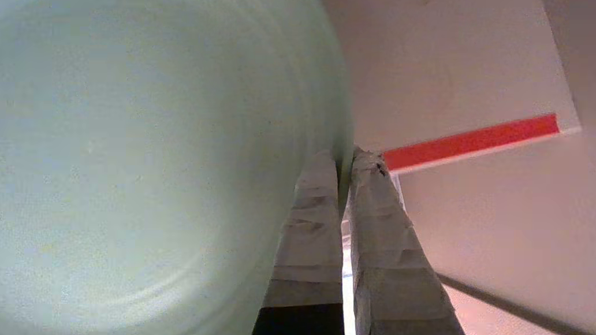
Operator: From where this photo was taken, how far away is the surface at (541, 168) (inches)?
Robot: 7.5 in.
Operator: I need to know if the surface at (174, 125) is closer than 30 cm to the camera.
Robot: Yes.
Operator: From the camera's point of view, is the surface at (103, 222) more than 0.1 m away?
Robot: Yes.
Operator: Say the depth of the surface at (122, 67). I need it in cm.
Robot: 15.1 cm.
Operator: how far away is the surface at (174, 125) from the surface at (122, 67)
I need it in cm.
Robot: 3.0 cm.
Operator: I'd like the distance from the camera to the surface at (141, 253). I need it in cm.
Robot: 15.5 cm.
